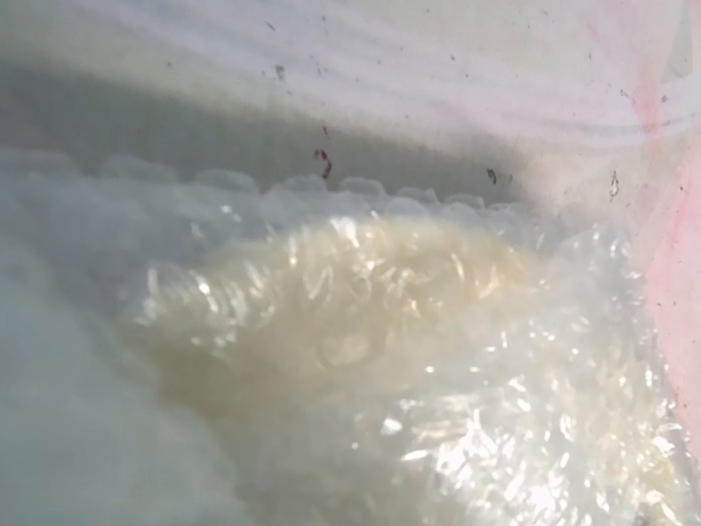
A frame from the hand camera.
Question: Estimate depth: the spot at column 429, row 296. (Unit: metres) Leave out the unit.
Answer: 0.104

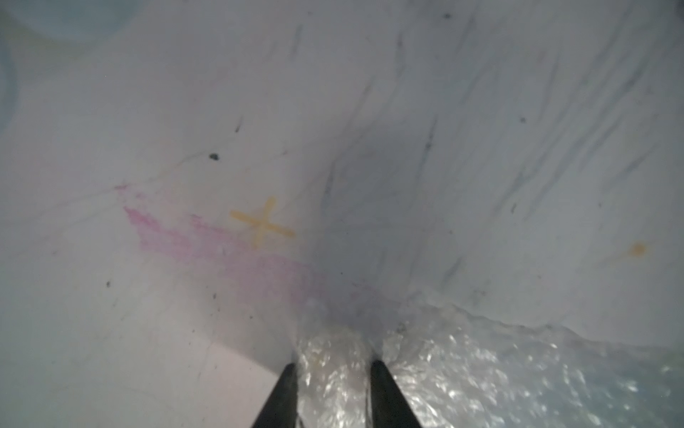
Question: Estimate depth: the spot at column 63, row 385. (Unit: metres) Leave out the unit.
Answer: 0.097

